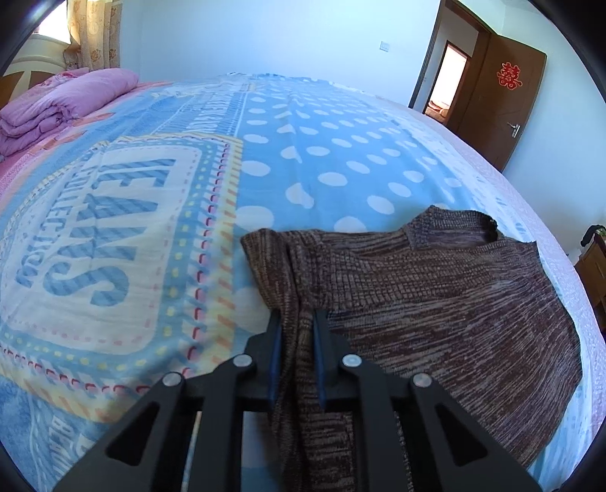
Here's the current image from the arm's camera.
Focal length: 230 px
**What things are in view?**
A bed with a printed blue cover, a knitted garment, a purple quilt, a curtain, an open door and black gripper fingers are in view.

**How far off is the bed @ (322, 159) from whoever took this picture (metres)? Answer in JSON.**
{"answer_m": 0.259}

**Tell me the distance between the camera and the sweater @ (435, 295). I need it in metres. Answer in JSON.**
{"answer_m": 0.144}

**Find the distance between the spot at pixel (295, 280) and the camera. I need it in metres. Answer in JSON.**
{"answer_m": 0.125}

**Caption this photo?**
Gripper handling clothing in a bedroom

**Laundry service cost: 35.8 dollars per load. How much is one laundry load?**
One laundry load costs 35.8 dollars.

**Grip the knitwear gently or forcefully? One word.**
Gently

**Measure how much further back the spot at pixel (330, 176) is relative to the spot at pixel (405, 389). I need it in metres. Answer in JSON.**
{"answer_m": 0.174}

